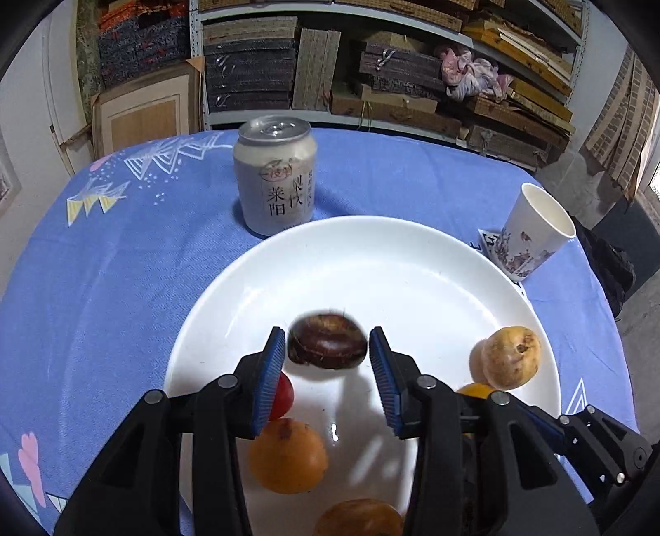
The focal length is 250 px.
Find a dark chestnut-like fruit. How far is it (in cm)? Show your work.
Pixel: (326, 341)
Edge pixels: (327, 313), (327, 368)
Size in pixels = 368 − 313 = 55 px
True size ≈ 2.7 cm
Depth = focal length × true size ÷ size in pixels = 250 × 2.7 ÷ 55 = 12.3 cm
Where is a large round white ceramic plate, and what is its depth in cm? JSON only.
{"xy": [406, 278], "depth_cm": 18.5}
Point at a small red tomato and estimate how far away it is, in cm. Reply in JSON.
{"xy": [283, 403], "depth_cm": 11.0}
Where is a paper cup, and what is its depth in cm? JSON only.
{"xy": [539, 226], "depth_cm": 15.5}
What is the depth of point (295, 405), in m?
0.13
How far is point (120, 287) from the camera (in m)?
0.17
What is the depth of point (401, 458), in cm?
11.5
